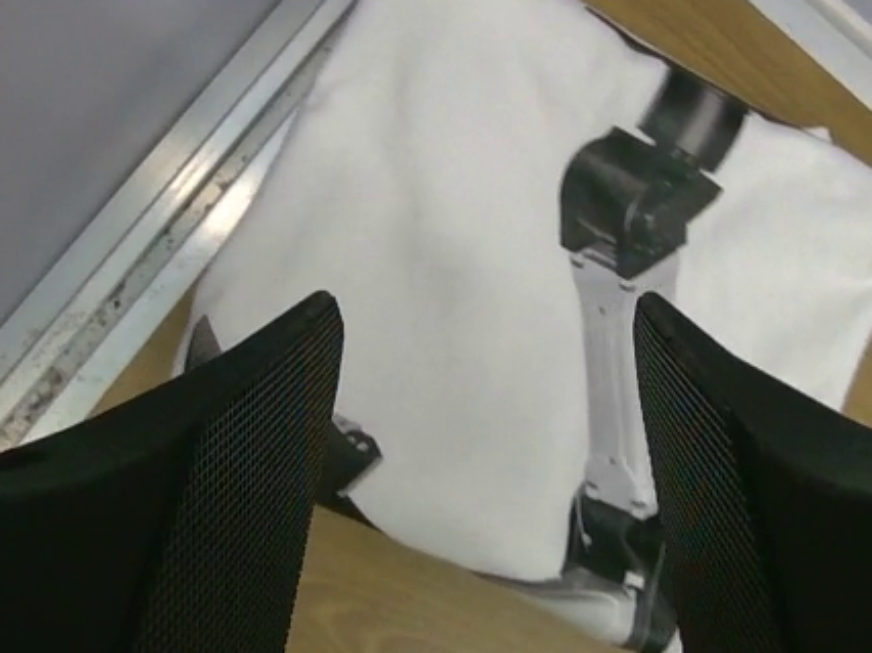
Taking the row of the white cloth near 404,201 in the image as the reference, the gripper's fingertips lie below it.
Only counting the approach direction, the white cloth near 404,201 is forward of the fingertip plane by 10.5 centimetres.
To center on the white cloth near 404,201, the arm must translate left.
